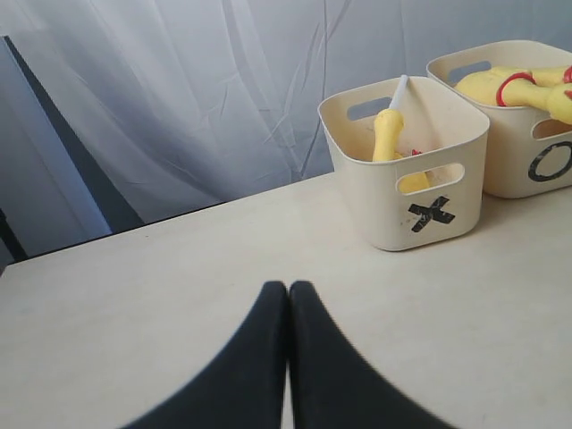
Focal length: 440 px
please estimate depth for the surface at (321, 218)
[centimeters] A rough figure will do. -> 67 centimeters.
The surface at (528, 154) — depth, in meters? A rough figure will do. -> 0.56 meters.
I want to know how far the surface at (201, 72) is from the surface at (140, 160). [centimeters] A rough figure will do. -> 28 centimeters.
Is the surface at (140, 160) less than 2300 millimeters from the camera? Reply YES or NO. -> YES.
